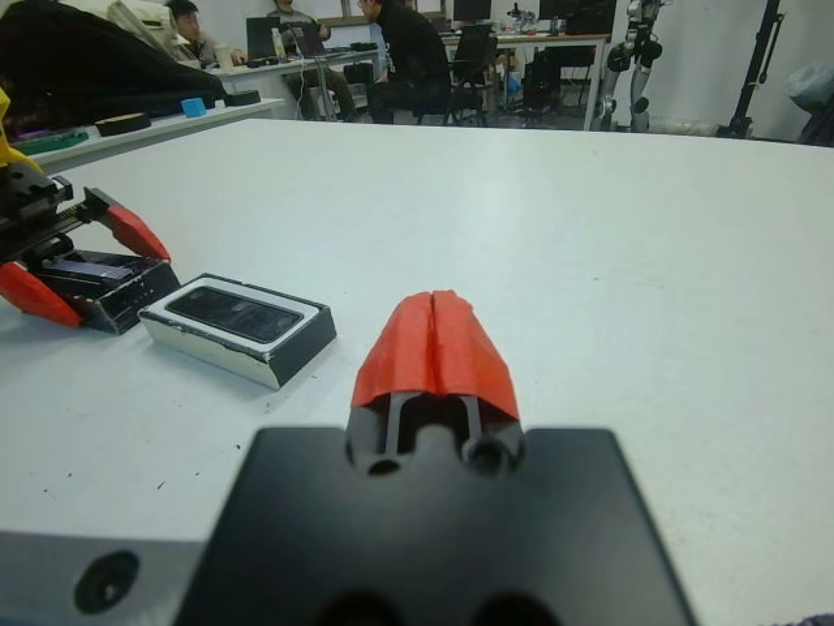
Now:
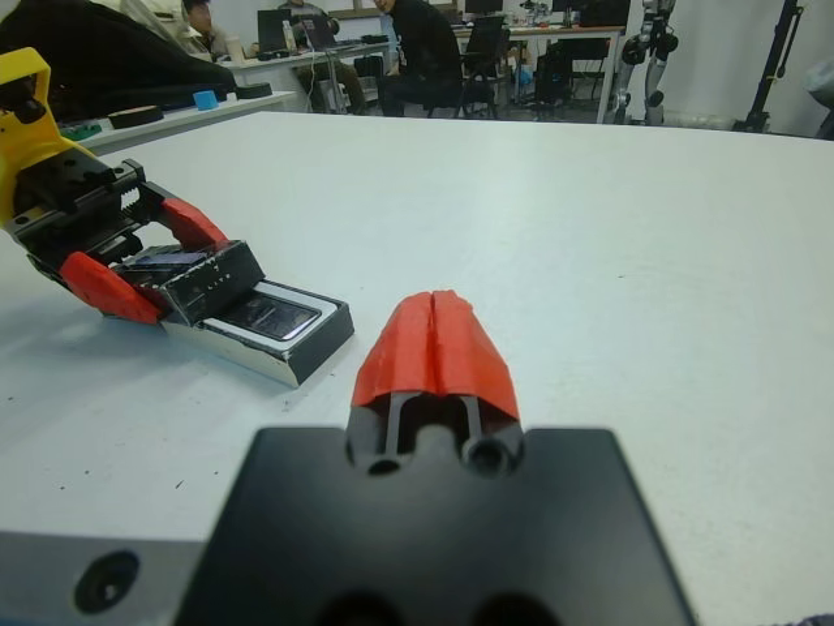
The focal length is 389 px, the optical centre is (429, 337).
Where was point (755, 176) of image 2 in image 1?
[731, 180]
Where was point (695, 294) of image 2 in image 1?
[669, 294]
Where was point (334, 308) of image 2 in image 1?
[315, 311]
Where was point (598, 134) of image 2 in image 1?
[585, 141]
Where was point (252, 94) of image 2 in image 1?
[240, 101]
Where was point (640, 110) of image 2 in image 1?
[626, 116]
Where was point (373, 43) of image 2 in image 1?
[362, 51]
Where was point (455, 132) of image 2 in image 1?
[442, 138]
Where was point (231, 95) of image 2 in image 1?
[219, 103]
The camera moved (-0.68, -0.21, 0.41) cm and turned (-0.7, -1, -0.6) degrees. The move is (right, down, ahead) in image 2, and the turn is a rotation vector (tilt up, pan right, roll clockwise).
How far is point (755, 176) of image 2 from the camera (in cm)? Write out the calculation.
In image 1: (731, 180)
Lens distortion: small
With the camera's turn undone = (731, 180) rotated by (0.7, 1, 0.6) degrees = (745, 175)
Disparity in x = 745 - 755 = -10 px
Pixels from centre = 745 - 429 = 316 px
Depth = (focal length * move right - pixels from centre * move ahead) / disparity = (389 * (-0.68) - 316 * 0.41) / (-10) = (-264.52 - 129.56) / (-10) = -394.08 / (-10) = 39.4 cm
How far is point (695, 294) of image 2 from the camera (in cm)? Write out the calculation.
In image 1: (669, 294)
Lens distortion: small
With the camera's turn undone = (669, 294) rotated by (0.7, 1, 0.6) degrees = (679, 291)
Disparity in x = 679 - 695 = -16 px
Pixels from centre = 679 - 429 = 250 px
Depth = (focal length * move right - pixels from centre * move ahead) / disparity = (389 * (-0.68) - 250 * 0.41) / (-16) = (-264.52 - 102.5) / (-16) = -367.02 / (-16) = 22.9 cm
